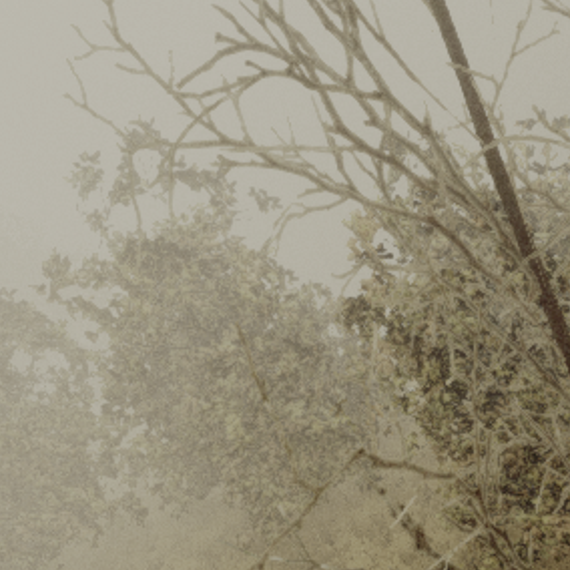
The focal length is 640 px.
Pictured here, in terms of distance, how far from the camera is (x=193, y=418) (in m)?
10.7

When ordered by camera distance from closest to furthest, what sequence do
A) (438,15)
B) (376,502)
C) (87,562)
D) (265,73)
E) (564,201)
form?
(265,73), (438,15), (564,201), (376,502), (87,562)

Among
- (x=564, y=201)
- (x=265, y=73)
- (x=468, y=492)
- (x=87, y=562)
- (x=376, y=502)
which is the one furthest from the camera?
(x=87, y=562)

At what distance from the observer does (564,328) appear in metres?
3.57

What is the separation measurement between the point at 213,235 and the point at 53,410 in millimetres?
5458

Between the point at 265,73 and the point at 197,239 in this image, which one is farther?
the point at 197,239

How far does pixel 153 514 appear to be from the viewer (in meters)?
15.6

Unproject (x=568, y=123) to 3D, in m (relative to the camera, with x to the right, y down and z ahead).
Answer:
(4.80, -2.71, 10.34)

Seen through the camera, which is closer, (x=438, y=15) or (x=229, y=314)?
(x=438, y=15)

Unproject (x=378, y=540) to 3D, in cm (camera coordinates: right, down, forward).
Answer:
(144, 389, 937)

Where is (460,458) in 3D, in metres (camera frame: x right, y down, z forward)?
(1.67, 1.65, 5.77)

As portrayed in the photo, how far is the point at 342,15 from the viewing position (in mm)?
4003

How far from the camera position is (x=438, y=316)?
5.64 metres

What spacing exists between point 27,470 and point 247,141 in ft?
39.1

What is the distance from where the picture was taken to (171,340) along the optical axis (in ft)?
42.0

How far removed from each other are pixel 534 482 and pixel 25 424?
34.8 ft

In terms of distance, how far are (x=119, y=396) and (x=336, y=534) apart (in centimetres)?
445

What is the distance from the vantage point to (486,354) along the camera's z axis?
5.85 m

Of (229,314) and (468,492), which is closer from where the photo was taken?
(468,492)

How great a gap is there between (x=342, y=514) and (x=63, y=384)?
6391mm

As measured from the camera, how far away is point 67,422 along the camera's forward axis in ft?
44.5

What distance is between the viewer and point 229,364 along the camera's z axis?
10343 millimetres

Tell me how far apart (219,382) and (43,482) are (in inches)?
203
